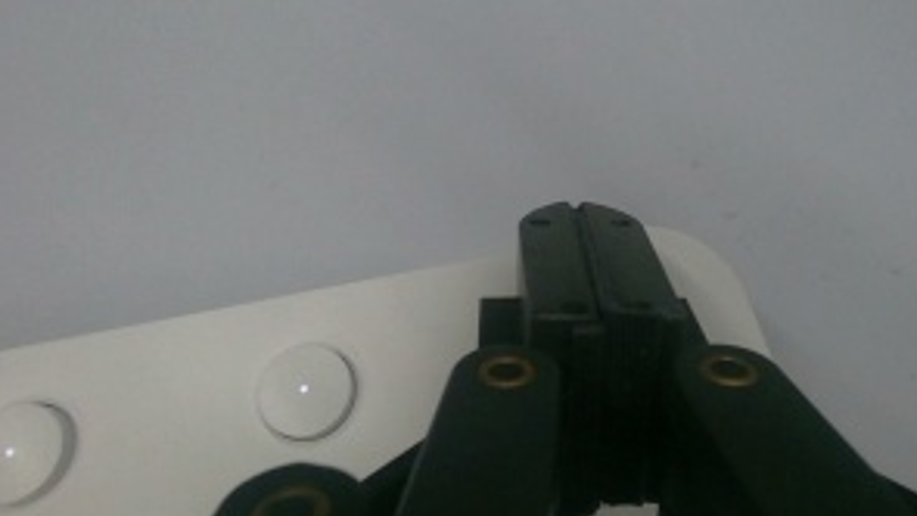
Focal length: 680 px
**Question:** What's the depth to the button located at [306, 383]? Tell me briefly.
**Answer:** Around 101 millimeters.

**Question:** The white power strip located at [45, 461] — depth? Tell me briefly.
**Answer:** About 96 millimeters.

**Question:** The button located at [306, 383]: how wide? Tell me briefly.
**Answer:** 14 millimeters wide.

